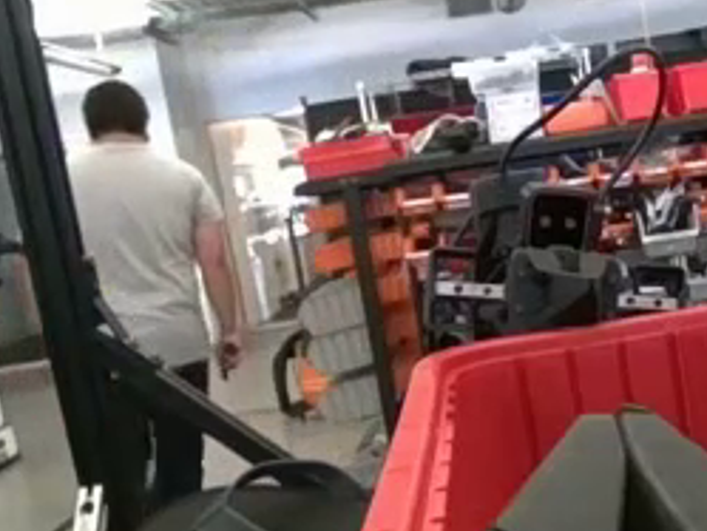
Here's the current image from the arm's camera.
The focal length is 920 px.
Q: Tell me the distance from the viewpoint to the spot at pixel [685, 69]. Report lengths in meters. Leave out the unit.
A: 2.30
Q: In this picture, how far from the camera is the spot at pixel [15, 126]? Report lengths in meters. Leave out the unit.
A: 0.80
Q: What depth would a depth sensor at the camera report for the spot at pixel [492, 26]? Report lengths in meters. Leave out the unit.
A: 5.28
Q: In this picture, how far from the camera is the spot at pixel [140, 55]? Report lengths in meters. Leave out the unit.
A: 5.73
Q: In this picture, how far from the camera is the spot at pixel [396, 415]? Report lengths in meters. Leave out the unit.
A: 2.85
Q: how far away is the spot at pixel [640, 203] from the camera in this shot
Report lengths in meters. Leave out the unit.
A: 2.27
